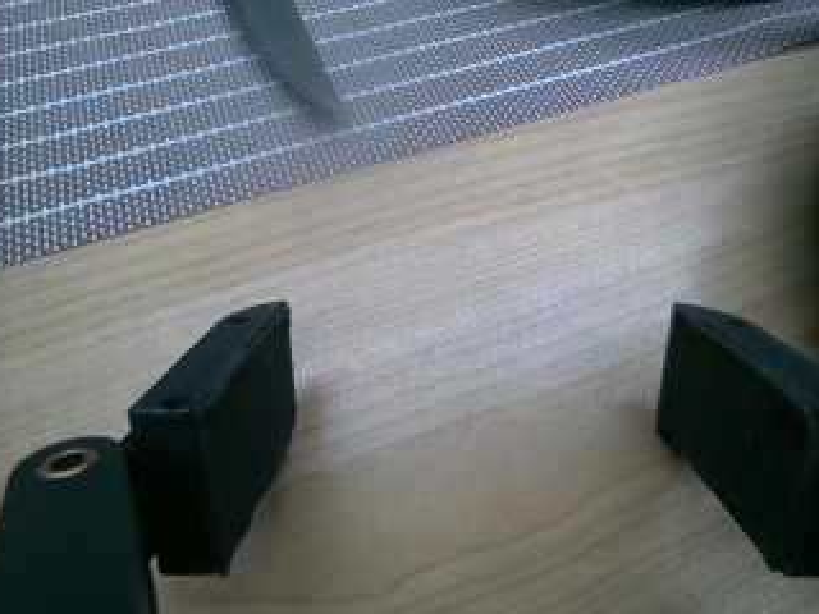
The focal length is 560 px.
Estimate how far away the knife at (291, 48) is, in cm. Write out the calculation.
Actual size ≈ 1.6 cm
Edge pixels: (267, 65), (312, 35)
Size in pixels = sqrt((312 - 267)^2 + (65 - 35)^2) = 54 px
Distance from the camera = focal length * actual size / size in pixels = 560 * 1.6 / 54 = 16.6 cm
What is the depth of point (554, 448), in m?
0.101
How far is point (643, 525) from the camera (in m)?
0.095
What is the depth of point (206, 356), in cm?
7.4
